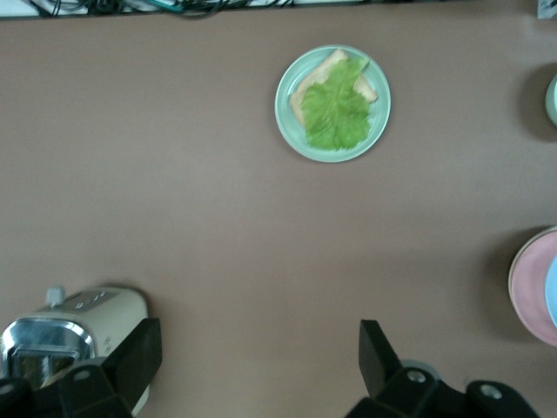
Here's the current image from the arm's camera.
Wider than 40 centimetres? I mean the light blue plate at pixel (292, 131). no
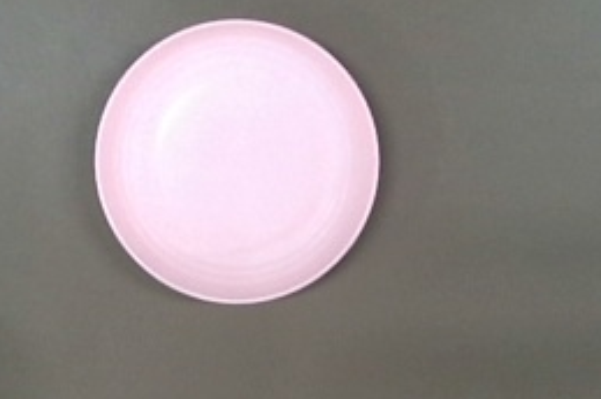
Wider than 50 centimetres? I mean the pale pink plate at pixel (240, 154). no
